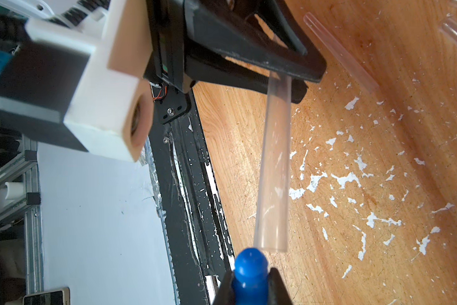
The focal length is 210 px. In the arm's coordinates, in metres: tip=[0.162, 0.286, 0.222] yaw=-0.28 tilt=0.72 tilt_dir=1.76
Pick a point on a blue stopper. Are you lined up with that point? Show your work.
Blue stopper: at (251, 284)
Spot straight below the gripper: (253, 280)
Error right in the picture: about 0.003 m
Error up in the picture: about 0.003 m
Picture right, in the arm's axes = (cos(yaw), sin(yaw)) = (cos(-0.28), sin(-0.28)) = (0.961, -0.276)
Picture up, in the arm's axes = (-sin(yaw), cos(yaw)) = (0.276, 0.961)
Move = error right * picture right + error up * picture up = 0.003 * (0.961, -0.276) + 0.003 * (0.276, 0.961) = (0.004, 0.002) m
New position = tip + move = (0.162, 0.286) + (0.004, 0.002) = (0.166, 0.288) m
Distance to move = sqrt(0.004^2 + 0.002^2) = 0.004 m
Lined up (within 0.02 m)? 0.004 < 0.02, so yes
